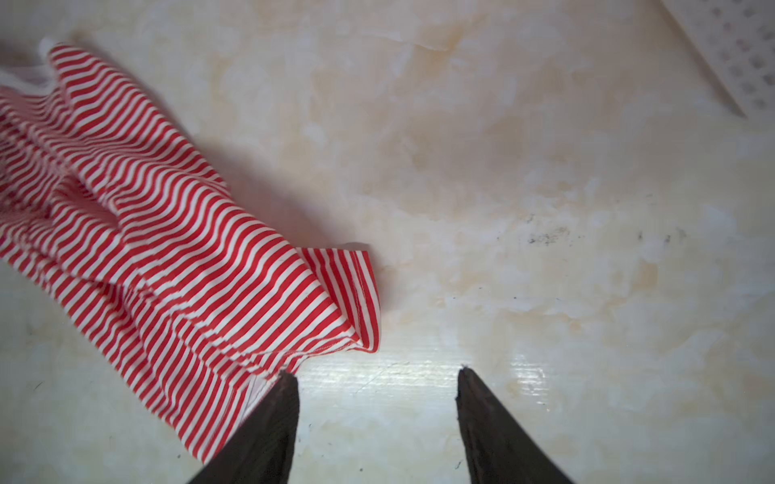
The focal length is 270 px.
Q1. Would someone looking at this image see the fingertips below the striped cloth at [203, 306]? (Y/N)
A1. Y.

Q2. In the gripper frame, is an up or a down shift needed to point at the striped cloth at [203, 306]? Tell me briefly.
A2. It's down.

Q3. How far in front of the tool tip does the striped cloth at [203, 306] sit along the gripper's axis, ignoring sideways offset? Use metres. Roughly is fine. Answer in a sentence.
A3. Projected onto the approach axis, the distance from the fingertips to the striped cloth comes to 0.10 metres.

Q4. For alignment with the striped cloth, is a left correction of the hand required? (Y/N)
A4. Y

